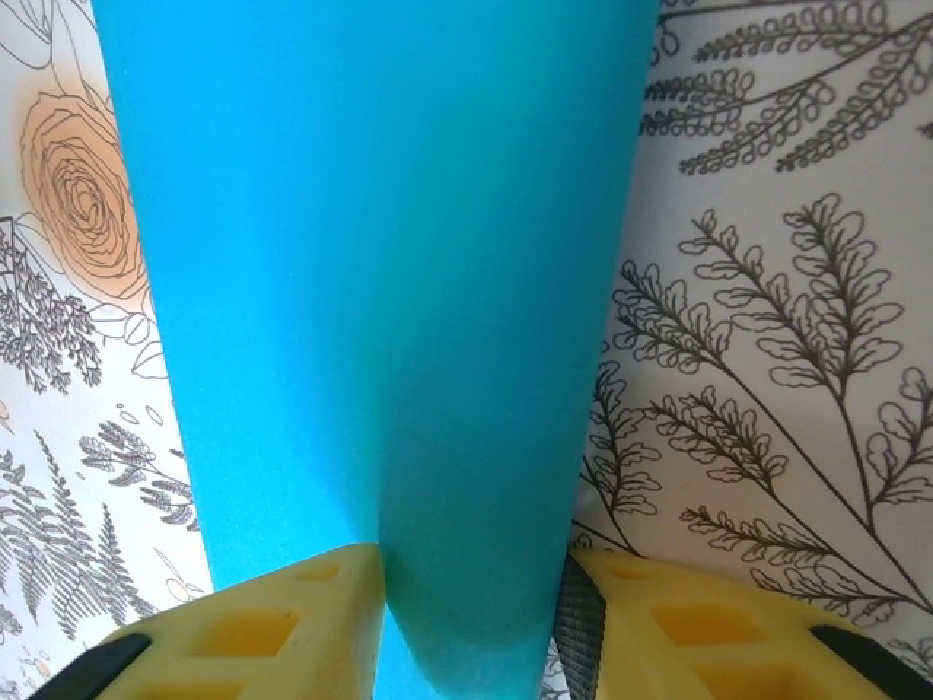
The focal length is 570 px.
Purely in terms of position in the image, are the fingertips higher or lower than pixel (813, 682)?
higher

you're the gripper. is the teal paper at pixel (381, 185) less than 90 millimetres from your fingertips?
yes

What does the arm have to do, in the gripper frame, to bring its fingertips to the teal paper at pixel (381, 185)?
13 millimetres to the left, 60 millimetres up, 7 millimetres forward

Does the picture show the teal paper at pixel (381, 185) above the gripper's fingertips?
yes

